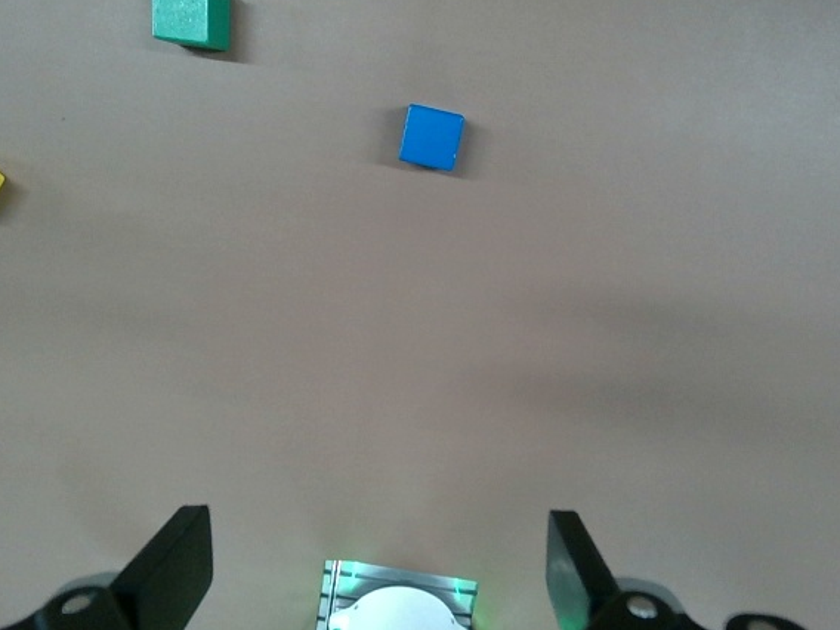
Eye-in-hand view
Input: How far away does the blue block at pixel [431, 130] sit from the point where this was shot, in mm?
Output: 506
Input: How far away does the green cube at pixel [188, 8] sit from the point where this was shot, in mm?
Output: 475
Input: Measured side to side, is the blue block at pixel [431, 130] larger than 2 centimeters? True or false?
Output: True
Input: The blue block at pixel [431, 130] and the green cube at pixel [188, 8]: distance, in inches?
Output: 8.9
